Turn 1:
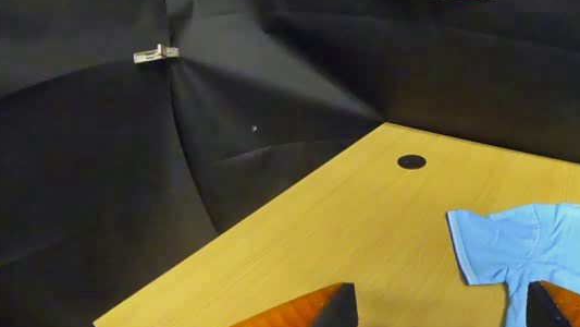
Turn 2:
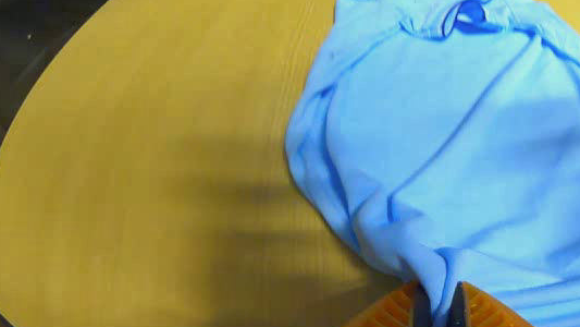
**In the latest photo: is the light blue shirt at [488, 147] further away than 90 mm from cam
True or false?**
True.

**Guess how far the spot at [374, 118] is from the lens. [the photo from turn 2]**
Its depth is about 235 mm.

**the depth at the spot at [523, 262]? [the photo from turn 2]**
About 140 mm from the camera.

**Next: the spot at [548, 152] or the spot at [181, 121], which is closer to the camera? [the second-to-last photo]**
It looks like the spot at [548, 152] is nearer.

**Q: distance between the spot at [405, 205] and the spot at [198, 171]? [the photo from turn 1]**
Straight line: 495 mm.

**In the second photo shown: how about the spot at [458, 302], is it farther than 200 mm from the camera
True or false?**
False.

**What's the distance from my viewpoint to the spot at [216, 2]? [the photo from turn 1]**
659 mm, roughly.

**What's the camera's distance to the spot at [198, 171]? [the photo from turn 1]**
It's 805 mm away.

